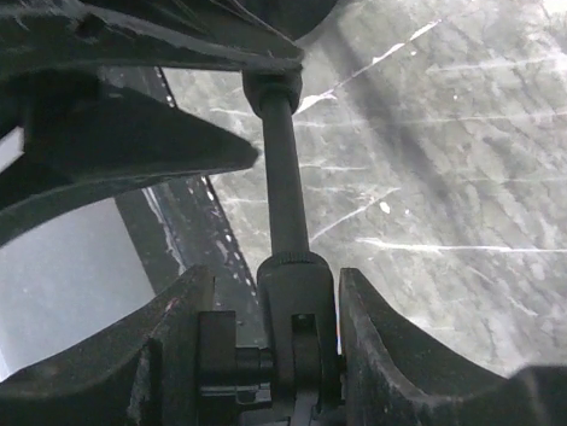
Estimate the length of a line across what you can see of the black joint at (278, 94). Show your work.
Physical span ≈ 2.2 cm
Edges: (245, 95), (301, 94)
Span in the image = sqrt((301 - 245)^2 + (95 - 94)^2) = 56 px
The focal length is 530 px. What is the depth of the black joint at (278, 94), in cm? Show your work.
Distance = focal length * physical span / span in the image = 530 * 2.2 / 56 = 20.8 cm
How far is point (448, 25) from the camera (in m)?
0.29
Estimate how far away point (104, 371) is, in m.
0.07
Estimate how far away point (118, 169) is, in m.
0.20
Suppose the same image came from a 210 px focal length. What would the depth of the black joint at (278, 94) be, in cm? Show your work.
Distance = focal length * physical span / span in the image = 210 * 2.2 / 56 = 8.3 cm
